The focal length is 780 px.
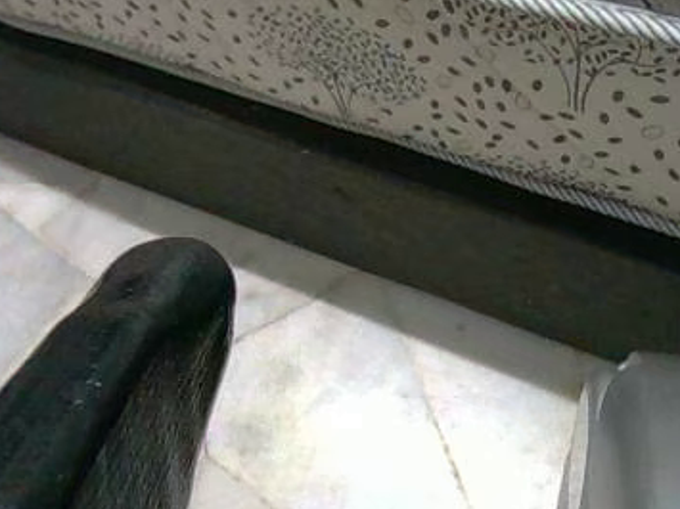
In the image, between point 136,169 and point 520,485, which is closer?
point 520,485

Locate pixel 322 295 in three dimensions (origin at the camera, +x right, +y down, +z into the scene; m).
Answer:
(-0.014, 0.035, 0.663)

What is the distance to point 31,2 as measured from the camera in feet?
1.843

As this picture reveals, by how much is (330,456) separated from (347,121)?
0.871 feet

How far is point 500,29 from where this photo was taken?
339mm

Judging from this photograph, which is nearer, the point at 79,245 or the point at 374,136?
the point at 374,136

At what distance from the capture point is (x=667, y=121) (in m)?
0.333

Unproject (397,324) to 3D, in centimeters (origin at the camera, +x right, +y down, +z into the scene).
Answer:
(4.7, 5.7, 63.4)

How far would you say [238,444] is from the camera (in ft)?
2.046

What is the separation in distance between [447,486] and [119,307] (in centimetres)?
52.5

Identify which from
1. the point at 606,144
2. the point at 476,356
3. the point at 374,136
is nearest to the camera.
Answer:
the point at 606,144

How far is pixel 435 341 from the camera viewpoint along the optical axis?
619 mm

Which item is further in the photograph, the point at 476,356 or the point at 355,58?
the point at 476,356

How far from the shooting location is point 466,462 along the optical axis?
572 mm

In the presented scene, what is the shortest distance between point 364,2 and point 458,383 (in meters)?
0.329

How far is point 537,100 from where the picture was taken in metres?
0.368

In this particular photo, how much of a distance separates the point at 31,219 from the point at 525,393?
512 mm

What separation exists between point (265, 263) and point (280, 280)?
0.91 inches

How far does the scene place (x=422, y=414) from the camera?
0.597m

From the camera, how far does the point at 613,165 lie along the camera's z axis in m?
0.381

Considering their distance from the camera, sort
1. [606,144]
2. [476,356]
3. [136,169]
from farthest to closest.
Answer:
[136,169]
[476,356]
[606,144]

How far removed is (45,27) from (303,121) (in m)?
0.214

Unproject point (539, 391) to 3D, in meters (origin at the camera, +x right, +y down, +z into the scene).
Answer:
(0.151, 0.105, 0.581)
